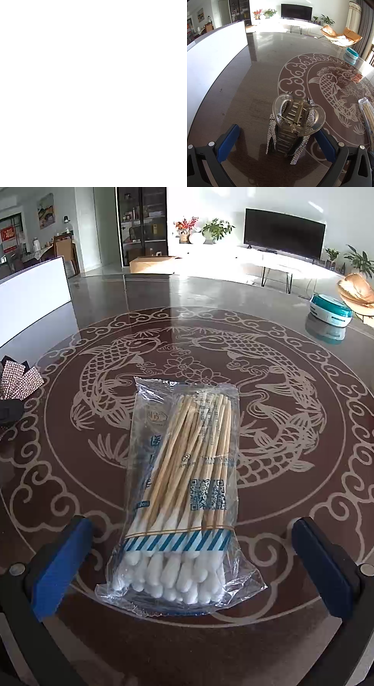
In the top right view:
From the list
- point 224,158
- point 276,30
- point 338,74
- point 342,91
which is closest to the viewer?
point 224,158

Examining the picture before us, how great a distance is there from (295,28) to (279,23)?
0.521 m

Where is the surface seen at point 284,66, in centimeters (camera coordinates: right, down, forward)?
(0.9, -6.2, 19.7)

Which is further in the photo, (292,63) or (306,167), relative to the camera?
(292,63)

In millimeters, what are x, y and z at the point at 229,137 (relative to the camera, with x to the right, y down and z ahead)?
(-54, 46, 74)

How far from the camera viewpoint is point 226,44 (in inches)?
6.59

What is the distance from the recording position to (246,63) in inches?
7.99

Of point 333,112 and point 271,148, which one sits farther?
point 333,112

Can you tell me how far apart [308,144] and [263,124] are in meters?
0.069

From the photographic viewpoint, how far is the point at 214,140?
0.303 ft

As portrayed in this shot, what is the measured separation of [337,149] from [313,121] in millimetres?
38

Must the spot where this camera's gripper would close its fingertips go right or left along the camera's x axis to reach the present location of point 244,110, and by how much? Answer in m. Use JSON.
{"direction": "left", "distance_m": 0.048}

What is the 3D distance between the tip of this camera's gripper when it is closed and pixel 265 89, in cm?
5.9

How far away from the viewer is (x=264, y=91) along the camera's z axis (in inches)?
5.93

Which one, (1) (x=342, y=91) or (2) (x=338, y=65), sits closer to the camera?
(1) (x=342, y=91)

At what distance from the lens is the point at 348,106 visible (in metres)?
0.138

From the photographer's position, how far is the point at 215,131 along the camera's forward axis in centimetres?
10.1

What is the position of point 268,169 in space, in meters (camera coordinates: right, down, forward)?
(-0.014, 0.093, 0.079)

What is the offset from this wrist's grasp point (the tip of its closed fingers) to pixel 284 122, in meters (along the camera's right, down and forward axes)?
(0.011, -0.018, -0.050)

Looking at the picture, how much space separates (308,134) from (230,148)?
0.083m

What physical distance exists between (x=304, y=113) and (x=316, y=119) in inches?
0.55

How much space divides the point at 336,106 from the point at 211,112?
22.5 cm

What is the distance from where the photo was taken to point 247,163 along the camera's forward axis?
0.081 meters

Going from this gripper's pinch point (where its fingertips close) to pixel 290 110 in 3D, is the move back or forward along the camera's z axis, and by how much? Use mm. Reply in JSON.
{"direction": "back", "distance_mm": 42}

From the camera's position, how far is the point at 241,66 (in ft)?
0.650

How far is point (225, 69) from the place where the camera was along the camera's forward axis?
19.1 cm

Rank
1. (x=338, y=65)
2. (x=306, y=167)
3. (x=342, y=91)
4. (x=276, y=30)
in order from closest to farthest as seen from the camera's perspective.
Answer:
(x=306, y=167) < (x=342, y=91) < (x=338, y=65) < (x=276, y=30)
